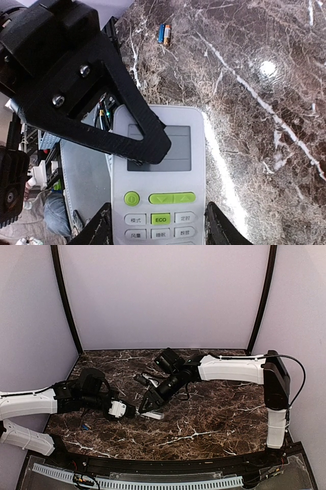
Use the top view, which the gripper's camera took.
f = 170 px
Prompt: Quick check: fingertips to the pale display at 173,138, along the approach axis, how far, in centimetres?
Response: 2.3

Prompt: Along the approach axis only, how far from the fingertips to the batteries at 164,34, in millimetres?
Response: 275

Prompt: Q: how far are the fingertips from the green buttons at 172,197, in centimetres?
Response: 1.4

